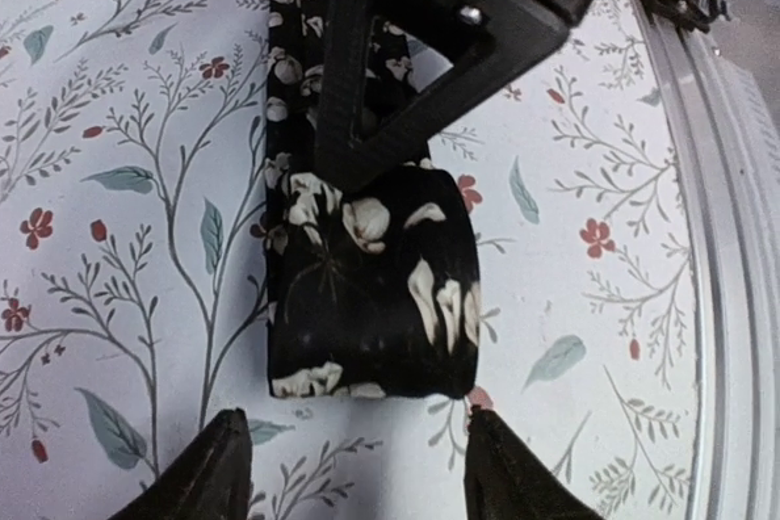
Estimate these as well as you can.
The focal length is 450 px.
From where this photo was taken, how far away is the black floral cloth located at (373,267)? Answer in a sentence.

The black floral cloth appears at a camera distance of 4.3 inches.

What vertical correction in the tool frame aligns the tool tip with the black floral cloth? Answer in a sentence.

According to the wrist camera, the black floral cloth sits relative to the claw's center line at 1.0 inches up.

